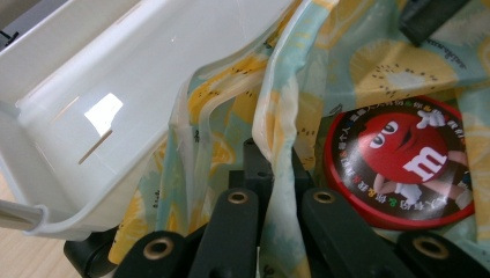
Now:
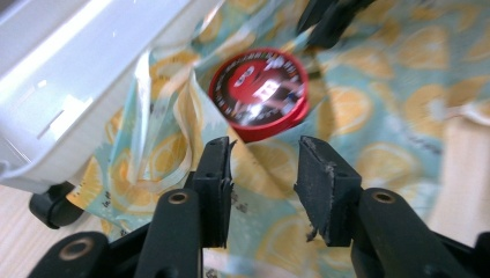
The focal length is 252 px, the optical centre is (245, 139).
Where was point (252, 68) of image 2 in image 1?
[395, 124]
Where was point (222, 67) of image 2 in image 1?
[344, 113]
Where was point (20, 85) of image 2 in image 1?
[66, 90]
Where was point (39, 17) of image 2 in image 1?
[94, 14]
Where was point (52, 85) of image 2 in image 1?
[101, 94]
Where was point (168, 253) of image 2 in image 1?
on the gripper
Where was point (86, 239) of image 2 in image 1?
on the gripper
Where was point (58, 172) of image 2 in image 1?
[105, 221]
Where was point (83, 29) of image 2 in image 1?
[140, 31]
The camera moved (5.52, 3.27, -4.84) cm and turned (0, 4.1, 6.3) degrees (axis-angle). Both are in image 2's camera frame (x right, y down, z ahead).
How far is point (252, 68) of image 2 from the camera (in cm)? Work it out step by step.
Match in image 1: (395, 124)
Lens distortion: small
Corrected for the turn = (395, 124) rotated by (0, -4.1, -6.3) degrees = (369, 110)
Disparity in x = 369 - 252 = 117 px
Pixels from centre = 369 - 245 = 124 px
Depth = (focal length × move right - pixels from centre × move ahead) / disparity = (252 × 5.52 - 124 × (-4.84)) / 117 = (1391.04 - (-600.16)) / 117 = 1991.2 / 117 = 17.0 cm
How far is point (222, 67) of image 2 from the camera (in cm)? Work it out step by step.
Match in image 1: (344, 113)
Lens distortion: small
Corrected for the turn = (344, 113) rotated by (0, -4.1, -6.3) degrees = (320, 104)
Disparity in x = 320 - 222 = 98 px
Pixels from centre = 320 - 245 = 75 px
Depth = (focal length × move right - pixels from centre × move ahead) / disparity = (252 × 5.52 - 75 × (-4.84)) / 98 = (1391.04 - (-363)) / 98 = 1754.04 / 98 = 17.9 cm
